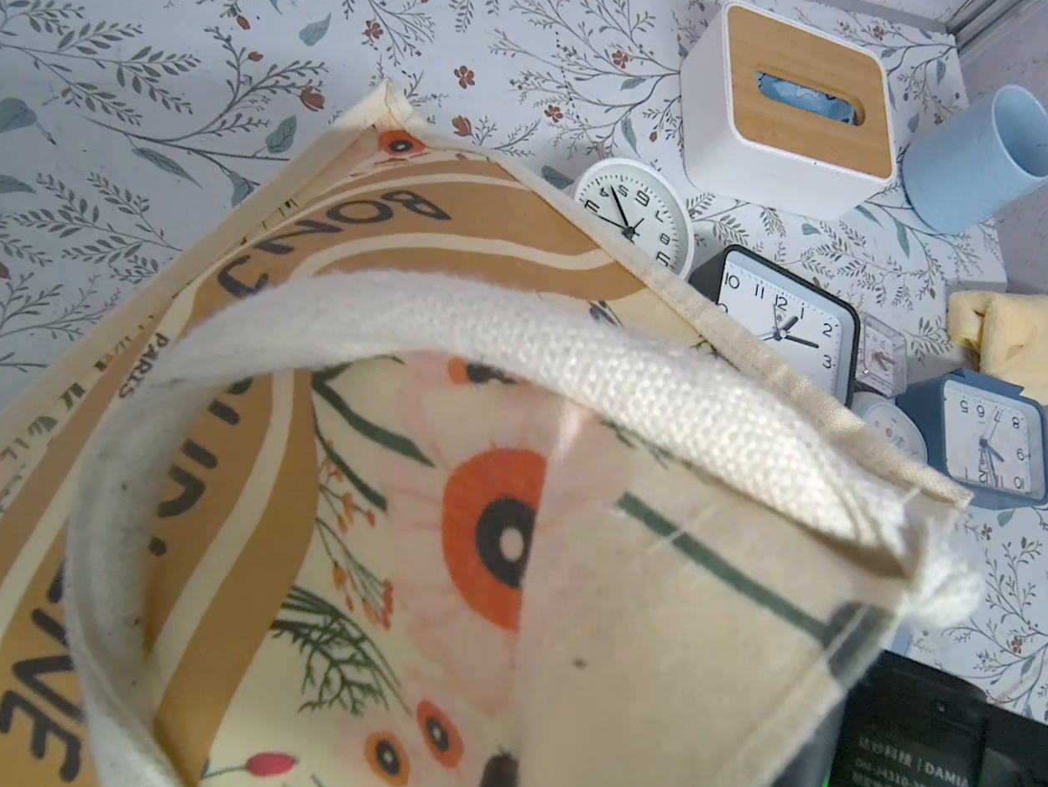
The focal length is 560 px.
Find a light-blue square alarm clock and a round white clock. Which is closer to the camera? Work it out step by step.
Light-blue square alarm clock: at (975, 417), depth ≈ 51.5 cm
Round white clock: at (623, 190), depth ≈ 41.3 cm
Comparison: 41.3 < 51.5
Answer: round white clock
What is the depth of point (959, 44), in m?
0.663
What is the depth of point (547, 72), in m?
0.451
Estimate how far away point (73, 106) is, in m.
0.336
